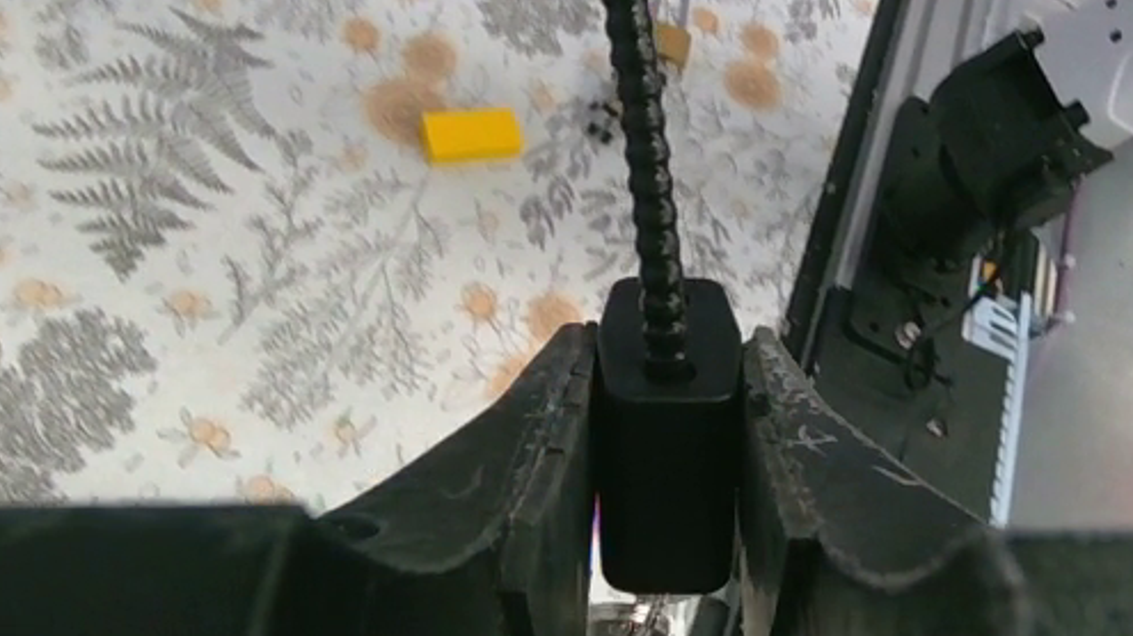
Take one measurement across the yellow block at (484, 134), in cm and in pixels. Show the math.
Actual span ≈ 4.9 cm
Endpoints: (425, 139), (519, 132)
Apparent span = √((519 − 425)² + (139 − 132)²) = 94 px
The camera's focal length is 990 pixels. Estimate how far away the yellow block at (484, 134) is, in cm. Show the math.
Depth = focal length × actual span ÷ apparent span = 990 × 4.9 ÷ 94 = 51.6 cm
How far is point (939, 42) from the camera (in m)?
0.719
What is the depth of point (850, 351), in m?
0.548
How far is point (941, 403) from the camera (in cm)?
55.2
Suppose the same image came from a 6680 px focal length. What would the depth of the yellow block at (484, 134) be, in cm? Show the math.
Depth = focal length × actual span ÷ apparent span = 6680 × 4.9 ÷ 94 = 348.2 cm
